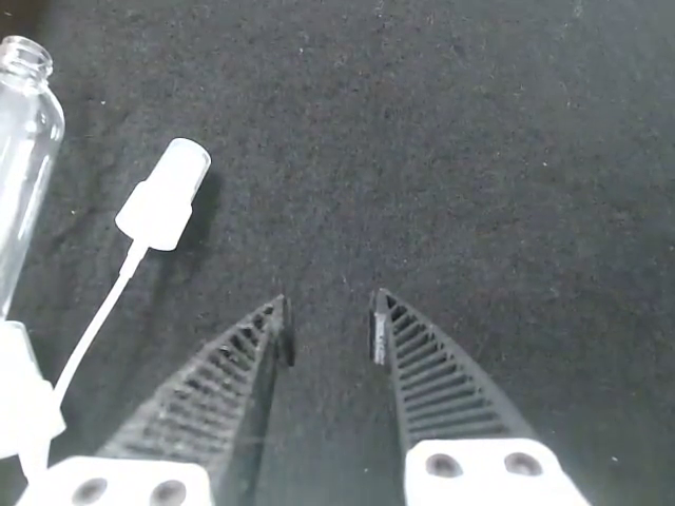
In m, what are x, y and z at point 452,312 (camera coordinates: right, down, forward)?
(0.046, 0.025, 0.181)

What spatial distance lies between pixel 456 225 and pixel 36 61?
0.568 feet

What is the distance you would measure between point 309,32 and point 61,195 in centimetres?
12.9

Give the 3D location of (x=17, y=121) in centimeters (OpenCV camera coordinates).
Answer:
(-11.2, -4.5, 17.1)

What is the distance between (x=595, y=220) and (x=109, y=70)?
0.216 meters

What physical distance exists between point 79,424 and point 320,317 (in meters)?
0.089

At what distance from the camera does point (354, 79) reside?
0.701 feet

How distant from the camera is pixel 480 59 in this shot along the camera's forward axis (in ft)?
0.723

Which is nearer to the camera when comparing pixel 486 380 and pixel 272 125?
pixel 486 380

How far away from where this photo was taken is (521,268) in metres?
0.188

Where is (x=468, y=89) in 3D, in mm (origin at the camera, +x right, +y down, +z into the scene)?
(62, -71, 215)

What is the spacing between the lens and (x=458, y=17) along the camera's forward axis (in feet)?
0.749

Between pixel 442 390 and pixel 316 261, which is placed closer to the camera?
pixel 442 390

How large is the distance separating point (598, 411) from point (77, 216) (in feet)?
0.679

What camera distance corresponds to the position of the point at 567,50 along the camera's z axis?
0.225 meters

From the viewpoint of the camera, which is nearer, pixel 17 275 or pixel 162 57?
pixel 17 275

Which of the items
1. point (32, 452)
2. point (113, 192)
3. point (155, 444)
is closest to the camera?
point (155, 444)

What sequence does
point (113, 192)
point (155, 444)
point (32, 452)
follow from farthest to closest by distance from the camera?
point (113, 192) → point (32, 452) → point (155, 444)

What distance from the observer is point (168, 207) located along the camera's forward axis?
0.176 meters

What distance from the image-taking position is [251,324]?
118mm

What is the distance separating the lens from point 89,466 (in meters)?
0.077

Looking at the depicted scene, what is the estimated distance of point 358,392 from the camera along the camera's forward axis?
16.9cm

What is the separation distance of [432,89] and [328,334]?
11.9 centimetres
